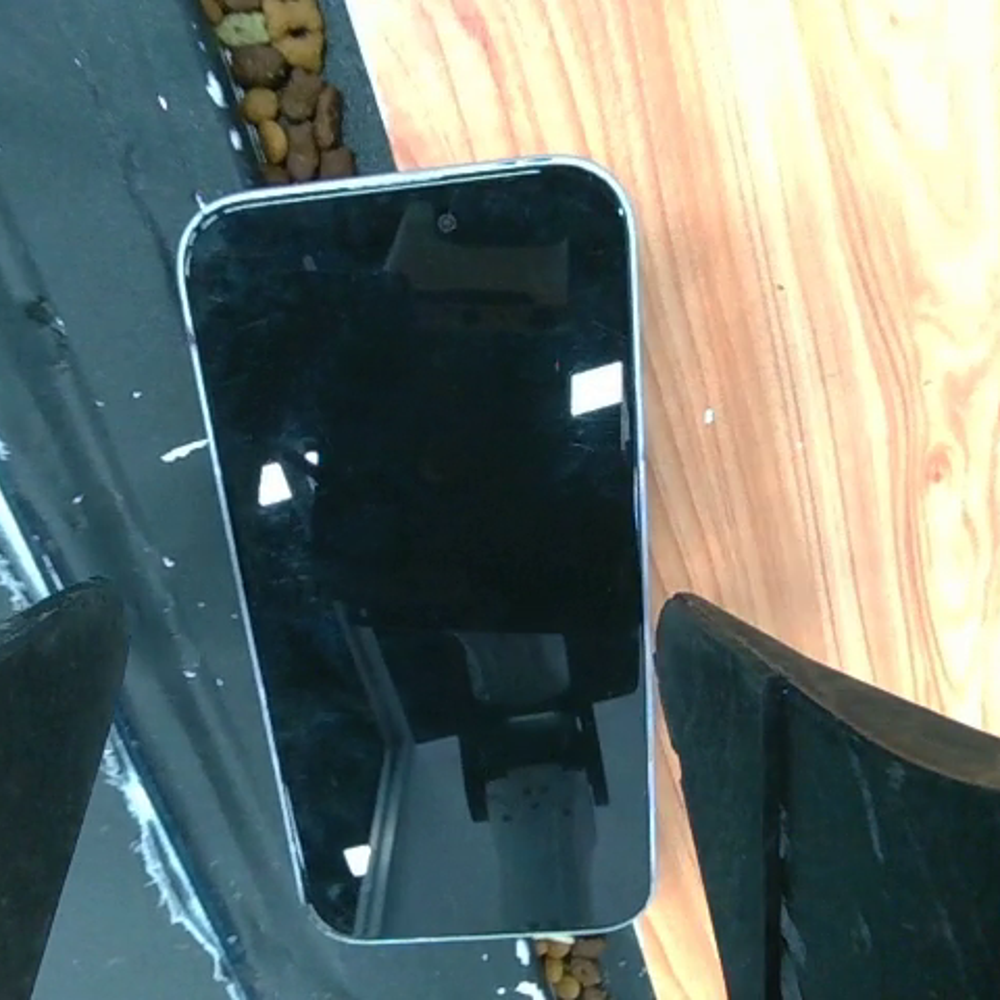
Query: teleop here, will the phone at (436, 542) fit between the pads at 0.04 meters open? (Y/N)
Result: N
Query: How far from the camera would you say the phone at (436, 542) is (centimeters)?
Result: 15.5 centimeters, roughly.
